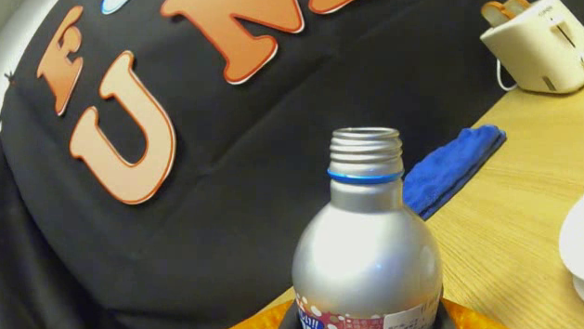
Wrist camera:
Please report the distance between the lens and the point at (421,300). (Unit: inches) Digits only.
3.3
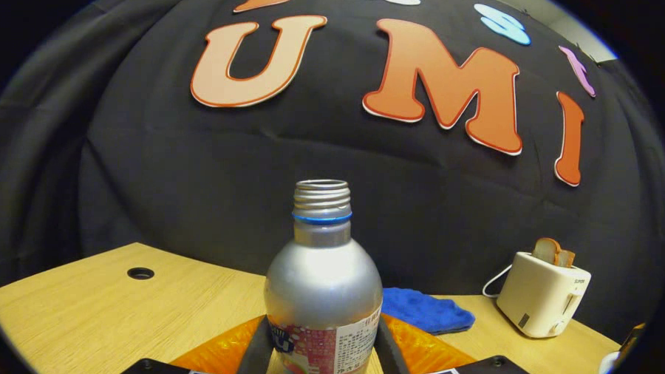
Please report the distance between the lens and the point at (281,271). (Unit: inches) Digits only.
3.7
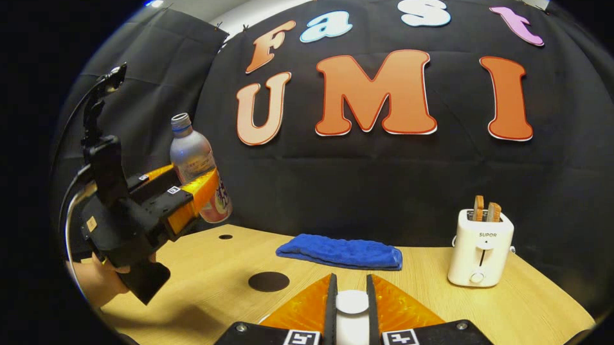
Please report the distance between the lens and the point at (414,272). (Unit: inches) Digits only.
15.6
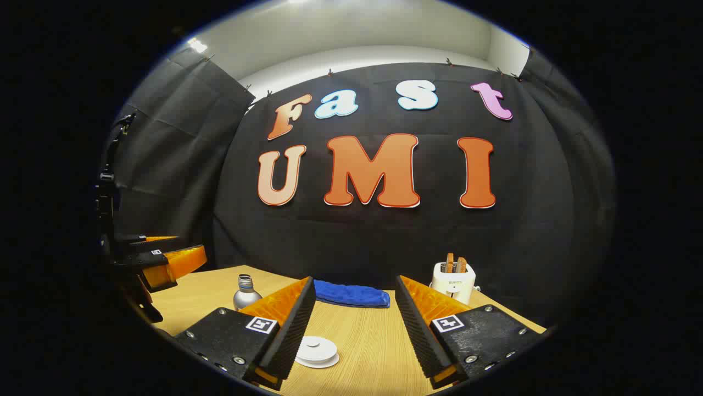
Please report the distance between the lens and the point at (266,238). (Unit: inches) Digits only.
30.9
